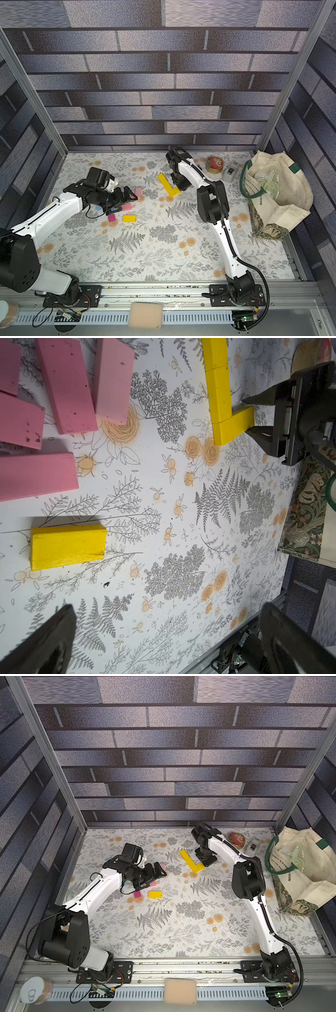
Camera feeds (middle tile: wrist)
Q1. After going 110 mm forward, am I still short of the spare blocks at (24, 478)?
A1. Nope.

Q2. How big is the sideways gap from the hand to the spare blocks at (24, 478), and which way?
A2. Left: 102 mm.

